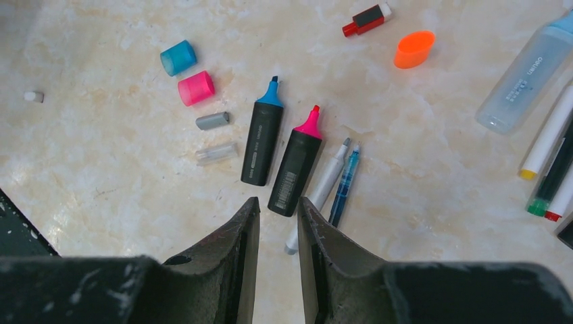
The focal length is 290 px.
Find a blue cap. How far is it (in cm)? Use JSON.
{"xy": [178, 57], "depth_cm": 28.8}
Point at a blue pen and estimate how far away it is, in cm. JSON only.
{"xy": [342, 190], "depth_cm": 24.5}
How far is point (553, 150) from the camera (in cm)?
21.0
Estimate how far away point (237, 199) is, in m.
0.28
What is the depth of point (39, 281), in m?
0.03
